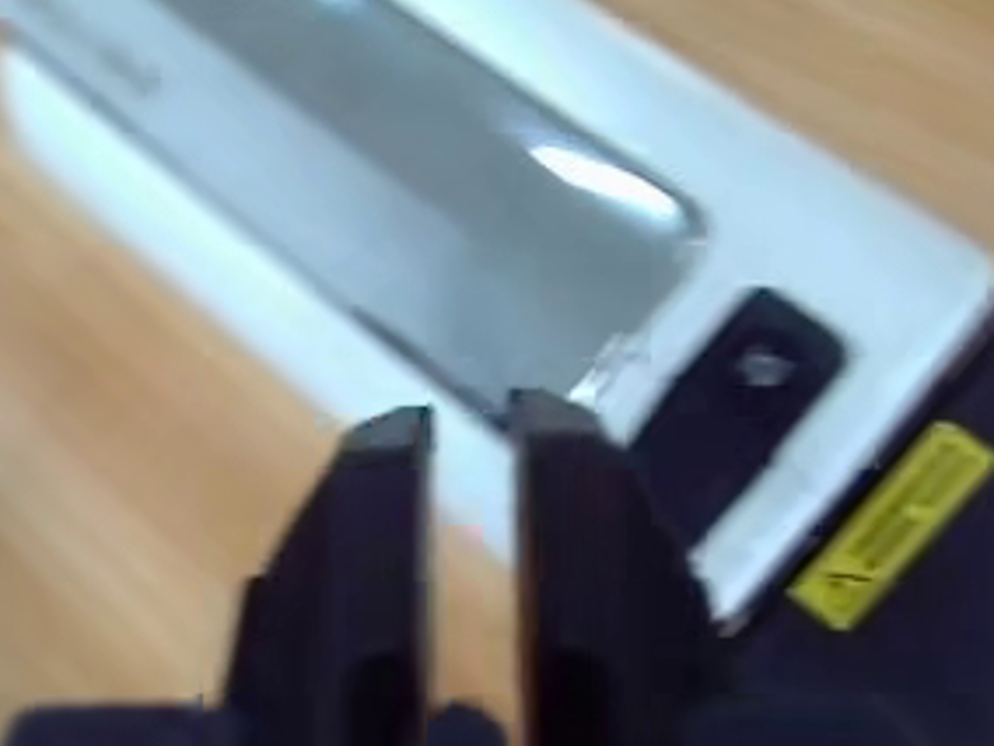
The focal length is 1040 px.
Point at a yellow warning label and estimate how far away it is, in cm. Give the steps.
Pixel: (943, 467)
Edge pixels: (815, 614), (971, 438)
Size in the image = √((971 - 815)² + (614 - 438)²) = 235 px
True size ≈ 4.5 cm
Distance = focal length · true size / size in the image = 1040 · 4.5 / 235 = 19.9 cm
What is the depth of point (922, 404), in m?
0.203
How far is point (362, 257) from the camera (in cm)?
18.6
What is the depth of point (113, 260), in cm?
46.3
